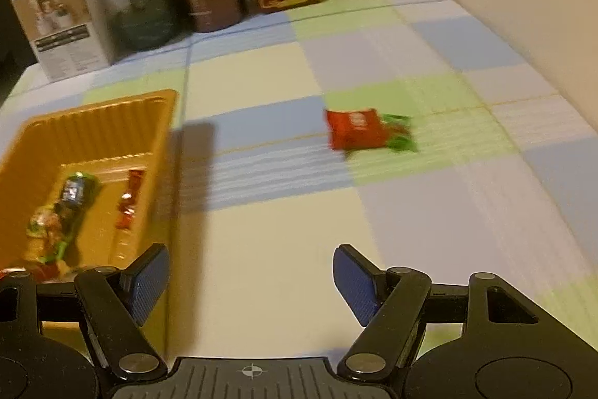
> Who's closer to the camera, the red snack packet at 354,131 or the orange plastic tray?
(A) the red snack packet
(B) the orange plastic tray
(A)
